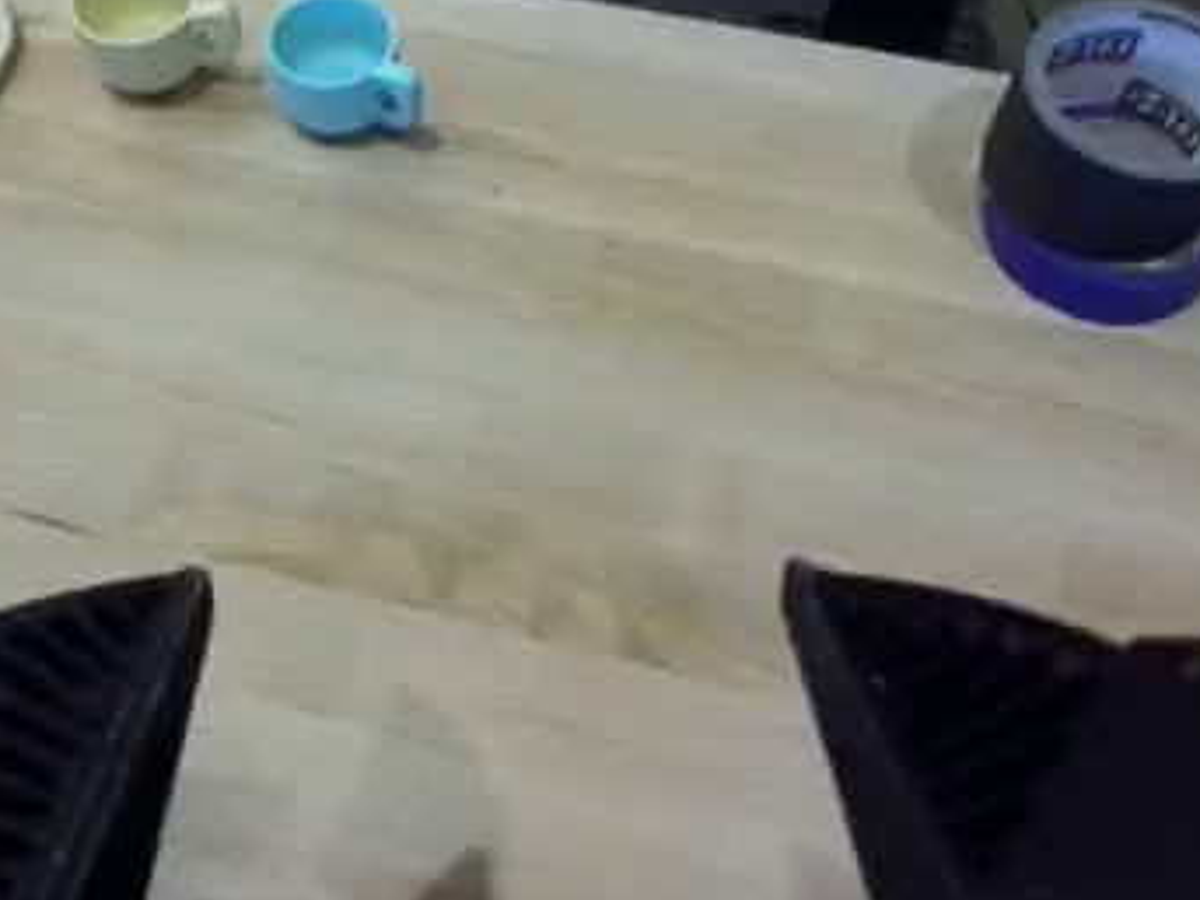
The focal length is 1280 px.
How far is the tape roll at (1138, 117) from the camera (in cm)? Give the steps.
Actual size ~ 10.5 cm
Edge pixels: (1068, 255), (1190, 10)
Apparent size = sqrt((1190 - 1068)**2 + (255 - 10)**2) = 274 px
Depth = focal length * actual size / apparent size = 1280 * 10.5 / 274 = 49.1 cm
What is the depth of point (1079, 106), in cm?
53.0
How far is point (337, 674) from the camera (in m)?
0.45
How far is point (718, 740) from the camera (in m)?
0.44
